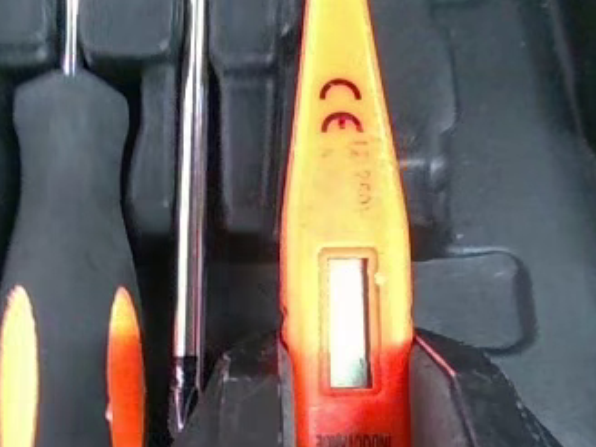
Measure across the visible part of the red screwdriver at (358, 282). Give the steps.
True span ≈ 1.6 cm
Edges: (282, 285), (411, 281)
Apparent span = √((411 - 282)² + (285 - 281)²) = 129 px
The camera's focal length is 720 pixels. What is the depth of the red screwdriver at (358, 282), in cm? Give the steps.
Depth = focal length × true span / apparent span = 720 × 1.6 / 129 = 8.9 cm
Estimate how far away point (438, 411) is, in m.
0.079
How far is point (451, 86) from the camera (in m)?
0.121
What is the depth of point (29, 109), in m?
0.118
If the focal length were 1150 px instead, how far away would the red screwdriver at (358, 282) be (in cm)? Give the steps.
Depth = focal length × true span / apparent span = 1150 × 1.6 / 129 = 14.3 cm
